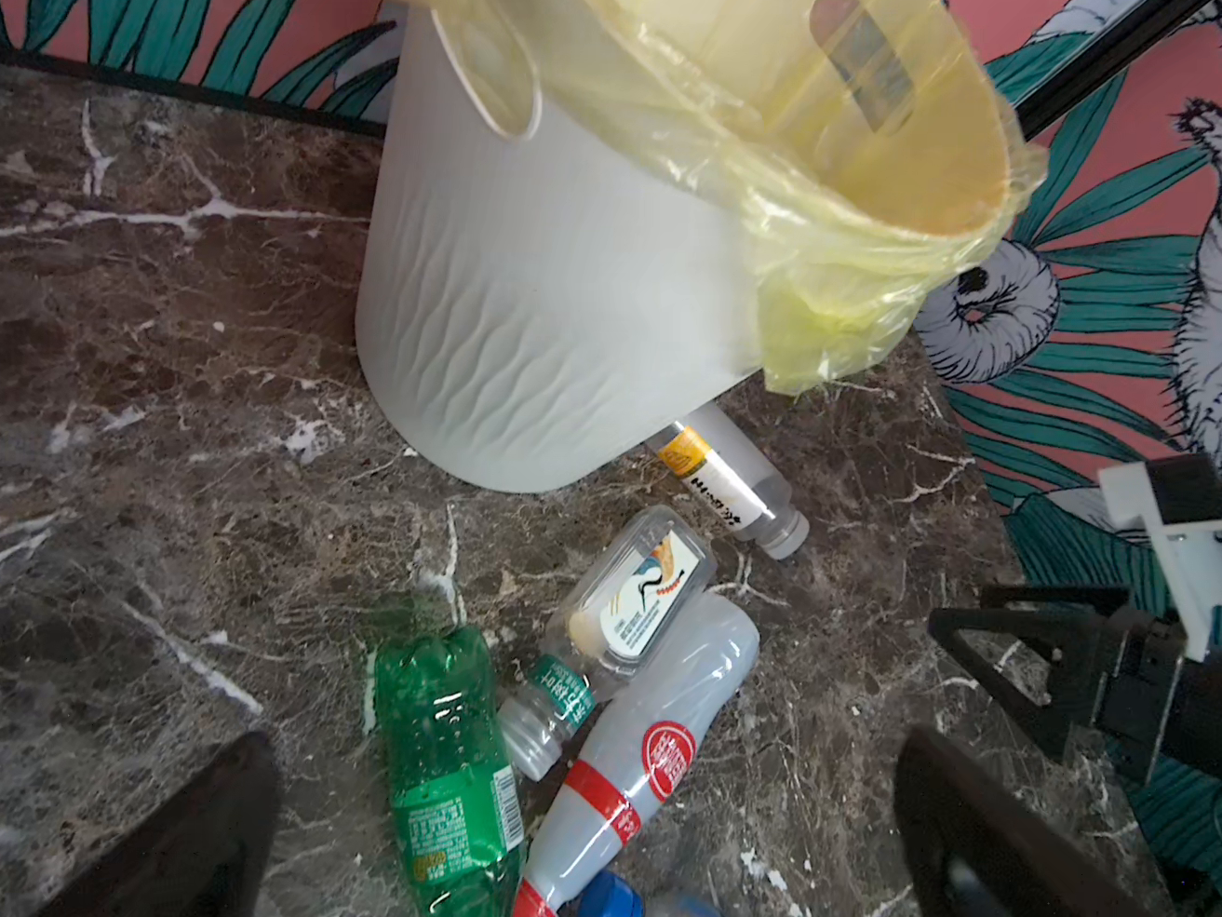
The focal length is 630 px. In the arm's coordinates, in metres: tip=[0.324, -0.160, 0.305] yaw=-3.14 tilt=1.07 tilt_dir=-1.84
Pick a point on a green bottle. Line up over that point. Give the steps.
Green bottle: pixel (454, 802)
Where the gripper would land: (316, 798)
Offset right in the picture ≈ 0.053 m
Offset up in the picture ≈ -0.002 m
Picture right, in the arm's axes = (cos(yaw), sin(yaw)) = (cos(-3.14), sin(-3.14)) = (-1.000, -0.002)
Picture up, in the arm's axes = (-sin(yaw), cos(yaw)) = (0.002, -1.000)
Move = offset right × picture right + offset up × picture up = 0.053 × (-1.000, -0.002) + (-0.002) × (0.002, -1.000) = (-0.053, 0.002) m
Target = tip + move = (0.324, -0.160) + (-0.053, 0.002) = (0.271, -0.158) m
Length of the move = √((-0.053)² + 0.002²) = 0.053 m
Lined up to begin with (within 0.02 m)? 0.053 ≥ 0.02, so no
